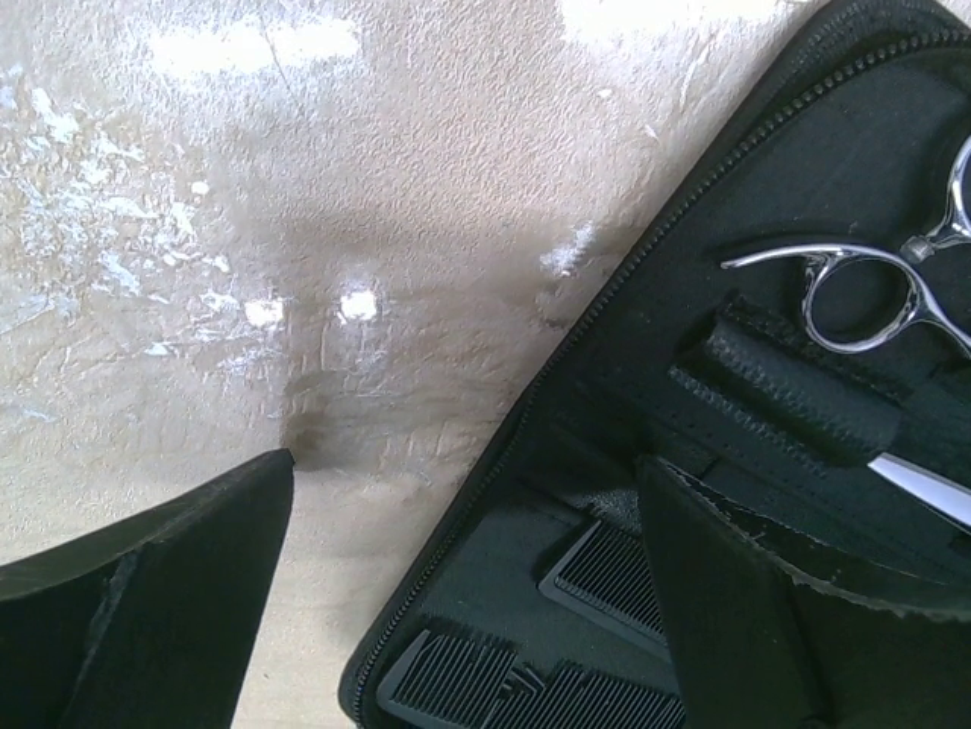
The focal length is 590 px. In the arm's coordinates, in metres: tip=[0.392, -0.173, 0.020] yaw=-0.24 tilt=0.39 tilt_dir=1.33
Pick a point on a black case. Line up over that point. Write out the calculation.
Black case: pixel (656, 555)
Spot straight below the gripper: (462, 464)
Error right in the picture: about 0.044 m
Error up in the picture: about -0.006 m
Picture right, in the arm's axes = (cos(yaw), sin(yaw)) = (cos(-0.24), sin(-0.24)) = (0.971, -0.238)
Picture up, in the arm's axes = (-sin(yaw), cos(yaw)) = (0.238, 0.971)
Move = error right * picture right + error up * picture up = 0.044 * (0.971, -0.238) + (-0.006) * (0.238, 0.971) = (0.041, -0.016) m
Goal = tip + move = (0.392, -0.173) + (0.041, -0.016) = (0.433, -0.189) m
Distance to move = sqrt(0.041^2 + (-0.016)^2) = 0.044 m
Lined up to begin with (within 0.02 m)? 0.044 >= 0.02, so no
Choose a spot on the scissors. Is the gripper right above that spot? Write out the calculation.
Scissors: pixel (824, 257)
Spot straight below the gripper: (462, 464)
Error right in the picture: about 0.071 m
Error up in the picture: about 0.058 m
Picture right, in the arm's axes = (cos(yaw), sin(yaw)) = (cos(-0.24), sin(-0.24)) = (0.971, -0.238)
Picture up, in the arm's axes = (-sin(yaw), cos(yaw)) = (0.238, 0.971)
Move = error right * picture right + error up * picture up = 0.071 * (0.971, -0.238) + 0.058 * (0.238, 0.971) = (0.083, 0.039) m
Goal = tip + move = (0.392, -0.173) + (0.083, 0.039) = (0.475, -0.134) m
Distance to move = sqrt(0.083^2 + 0.039^2) = 0.092 m
Lined up (within 0.02 m)? 0.092 >= 0.02, so no
